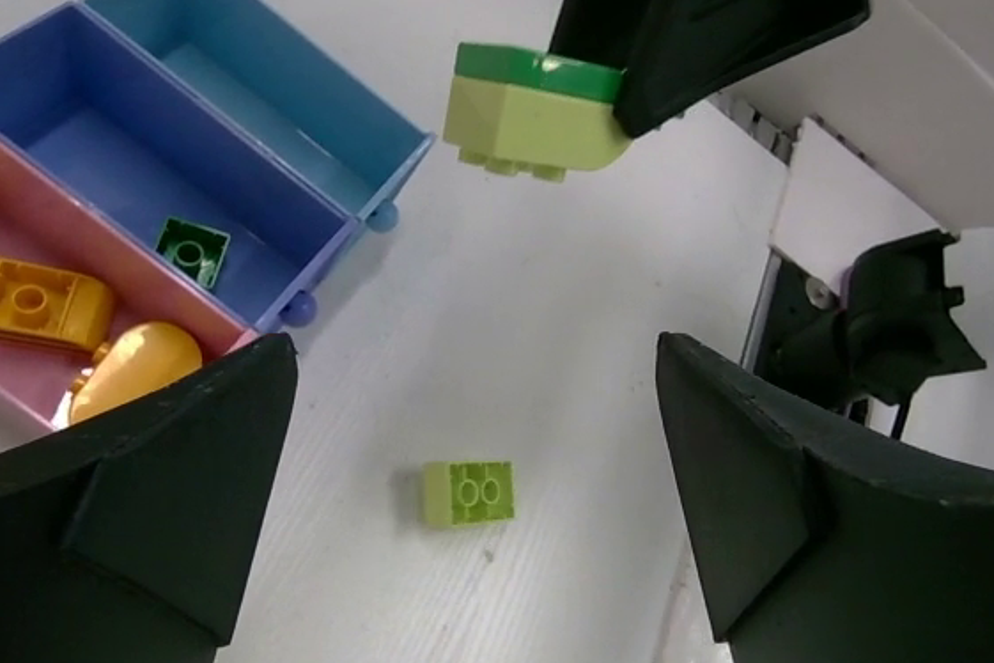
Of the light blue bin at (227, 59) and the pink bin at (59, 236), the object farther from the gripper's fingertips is the light blue bin.
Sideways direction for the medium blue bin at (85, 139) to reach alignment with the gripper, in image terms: right.
